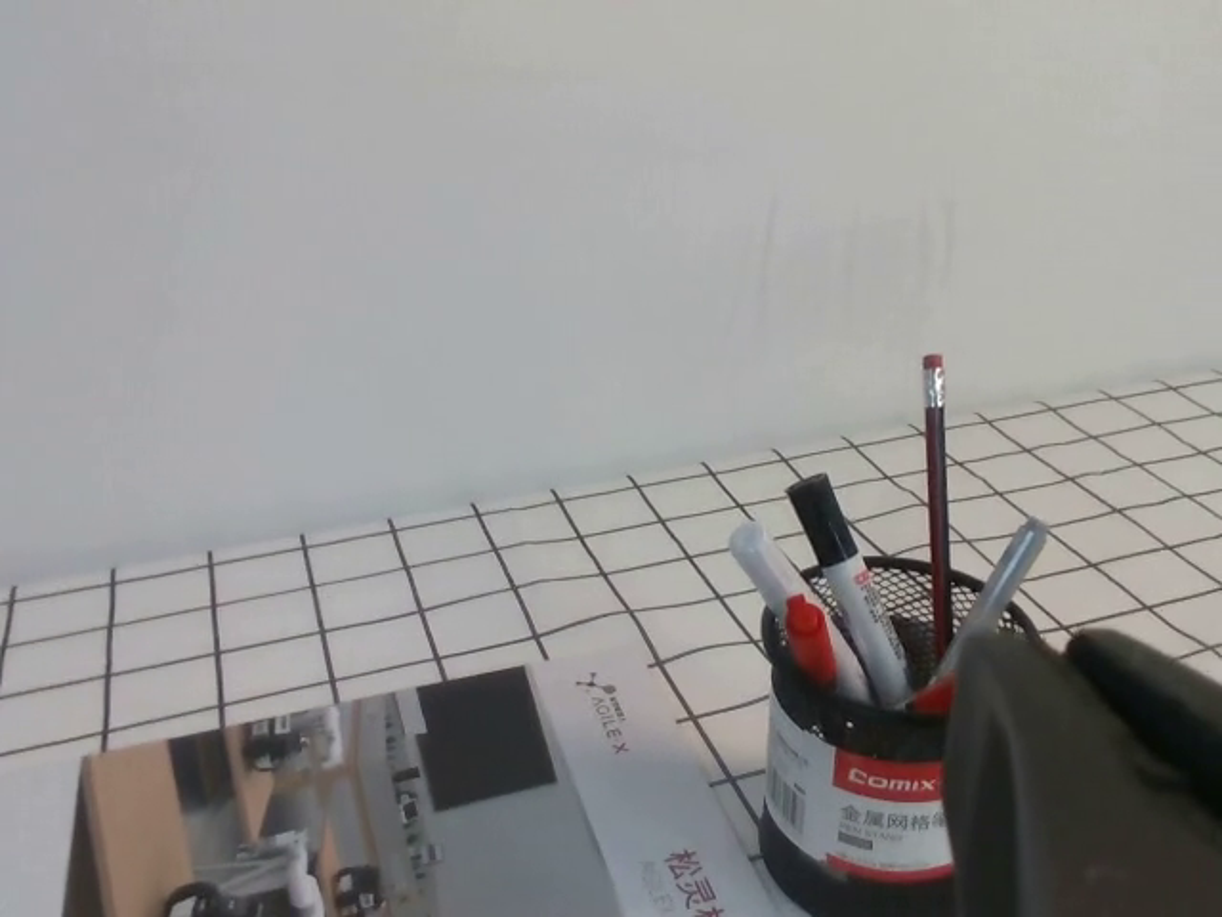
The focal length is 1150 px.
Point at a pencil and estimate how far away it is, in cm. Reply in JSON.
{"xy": [940, 593], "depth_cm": 39.1}
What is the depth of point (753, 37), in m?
0.588
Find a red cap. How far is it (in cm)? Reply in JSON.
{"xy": [808, 635], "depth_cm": 36.8}
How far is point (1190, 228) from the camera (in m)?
0.745
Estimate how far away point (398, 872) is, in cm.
42.4
